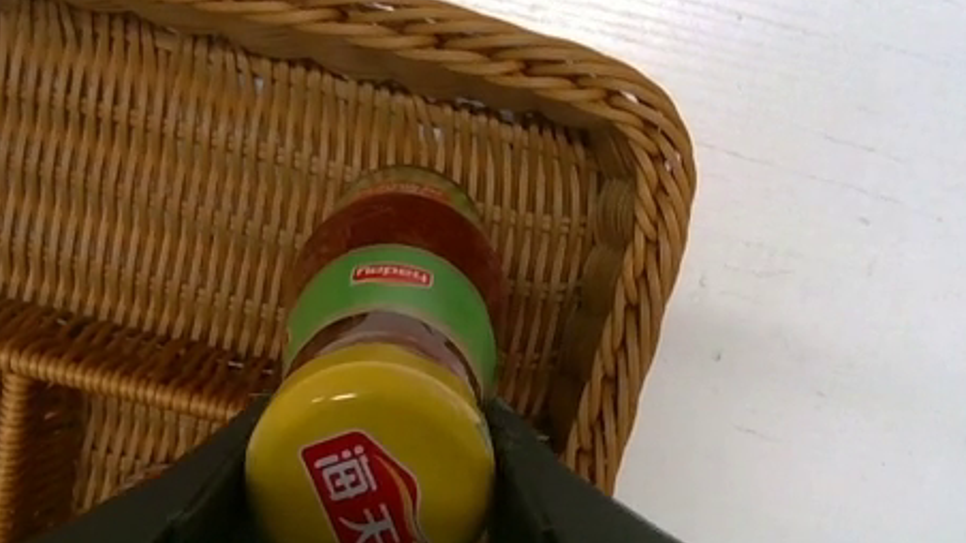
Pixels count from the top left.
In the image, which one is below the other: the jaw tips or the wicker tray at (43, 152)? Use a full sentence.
The jaw tips appear below the wicker tray at (43, 152) in the image.
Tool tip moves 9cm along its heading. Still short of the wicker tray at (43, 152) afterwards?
Yes
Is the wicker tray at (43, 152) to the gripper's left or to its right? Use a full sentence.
With the gripper as reference, the wicker tray at (43, 152) sits to the left.
